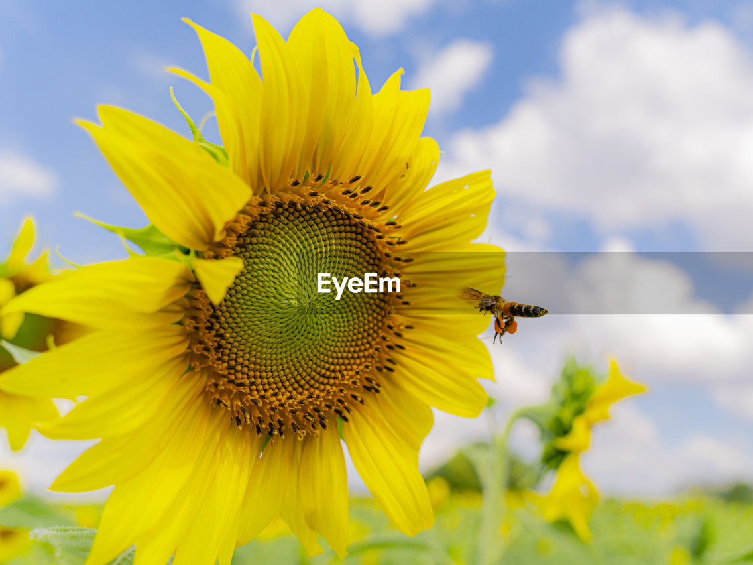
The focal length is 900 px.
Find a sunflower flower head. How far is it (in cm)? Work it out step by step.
Pixel: (575, 439)
Edge pixels: (560, 520), (588, 368)
Apparent size = sqrt((588 - 560)**2 + (520 - 368)**2) = 155 px
True size ~ 10.4 cm
Distance from the camera = focal length * true size / apparent size = 900 * 10.4 / 155 = 60.4 cm
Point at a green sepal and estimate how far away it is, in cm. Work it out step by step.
Pixel: (142, 238)
Edge pixels: (76, 215), (187, 252)
Apparent size = sqrt((187 - 76)**2 + (252 - 215)**2) = 117 px
True size ~ 4.0 cm
Distance from the camera = focal length * true size / apparent size = 900 * 4.0 / 117 = 30.8 cm
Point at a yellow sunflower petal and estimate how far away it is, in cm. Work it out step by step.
Pixel: (278, 108)
Edge pixels: (265, 20), (284, 183)
Apparent size = sqrt((284 - 265)**2 + (183 - 20)**2) = 164 px
True size ~ 6.0 cm
Distance from the camera = focal length * true size / apparent size = 900 * 6.0 / 164 = 32.9 cm
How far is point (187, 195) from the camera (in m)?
0.299
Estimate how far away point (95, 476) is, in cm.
29.2
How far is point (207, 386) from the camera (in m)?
0.348
